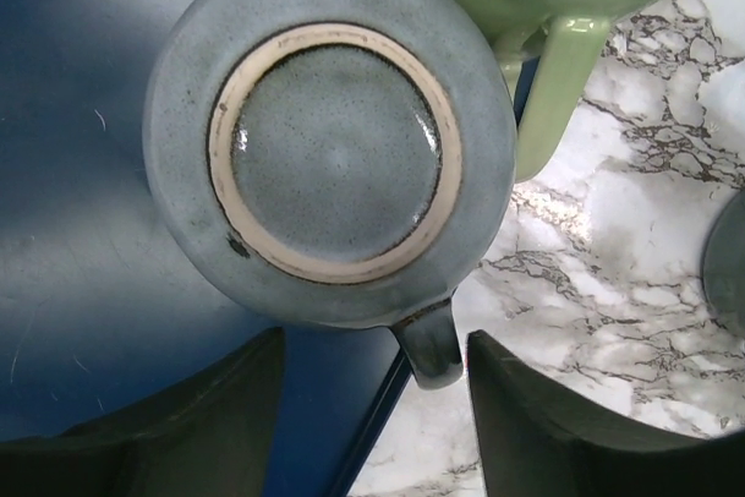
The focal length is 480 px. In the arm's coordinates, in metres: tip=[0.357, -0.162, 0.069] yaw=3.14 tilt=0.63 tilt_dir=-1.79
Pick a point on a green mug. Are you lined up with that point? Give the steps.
Green mug: at (560, 22)
Going straight down, the gripper lands at: (359, 295)
Gap right in the picture ≈ 0.041 m
Gap up in the picture ≈ 0.085 m
Picture right, in the arm's axes = (cos(yaw), sin(yaw)) = (cos(3.14), sin(3.14)) = (-1.000, 0.002)
Picture up, in the arm's axes = (-sin(yaw), cos(yaw)) = (-0.002, -1.000)
Move = gap right × picture right + gap up × picture up = 0.041 × (-1.000, 0.002) + 0.085 × (-0.002, -1.000) = (-0.041, -0.085) m
Goal = tip + move = (0.357, -0.162) + (-0.041, -0.085) = (0.316, -0.247) m
Length of the move = √((-0.041)² + (-0.085)²) = 0.094 m
Lined up (within 0.02 m)? 0.094 ≥ 0.02, so no
